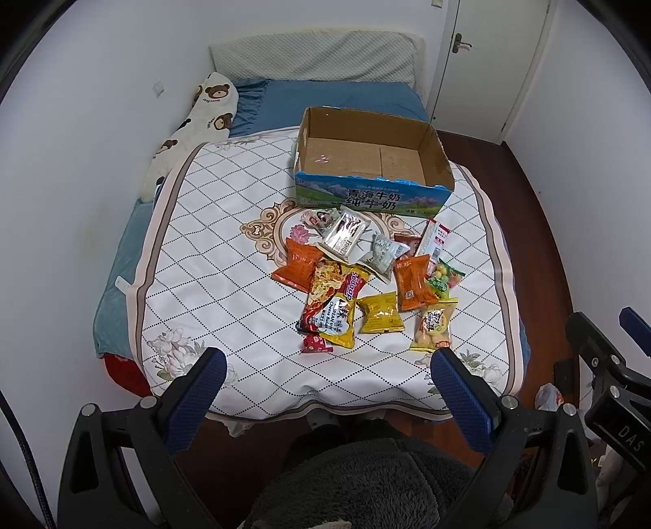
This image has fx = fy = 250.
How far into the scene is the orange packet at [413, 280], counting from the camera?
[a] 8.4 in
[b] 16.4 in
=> [b]
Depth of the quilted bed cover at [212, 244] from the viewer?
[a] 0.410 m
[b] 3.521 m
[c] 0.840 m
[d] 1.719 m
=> [a]
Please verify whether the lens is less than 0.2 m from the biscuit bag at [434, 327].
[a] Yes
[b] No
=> [b]
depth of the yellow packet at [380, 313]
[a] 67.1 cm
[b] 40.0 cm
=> [b]
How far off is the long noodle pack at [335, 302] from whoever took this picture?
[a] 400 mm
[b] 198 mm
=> [a]
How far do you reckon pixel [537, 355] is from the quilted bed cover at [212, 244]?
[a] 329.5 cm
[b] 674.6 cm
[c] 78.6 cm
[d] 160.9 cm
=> [d]
